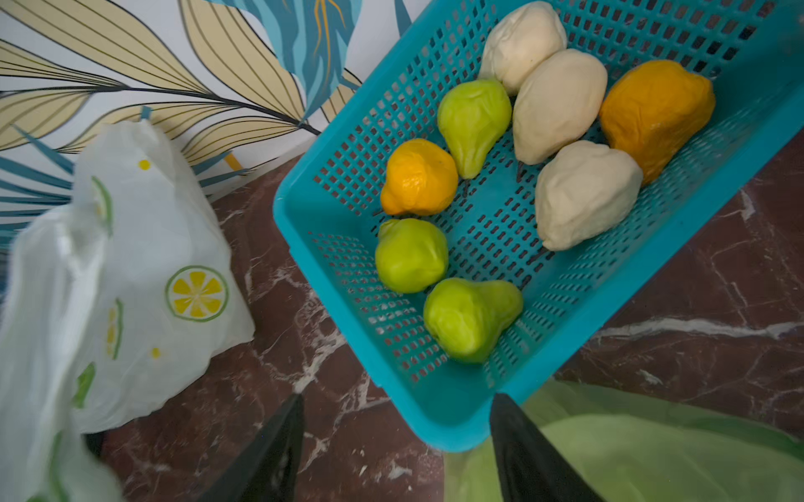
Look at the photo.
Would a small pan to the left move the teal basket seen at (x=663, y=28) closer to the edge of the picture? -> Yes
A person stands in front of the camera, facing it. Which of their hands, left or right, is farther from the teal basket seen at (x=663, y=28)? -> Right
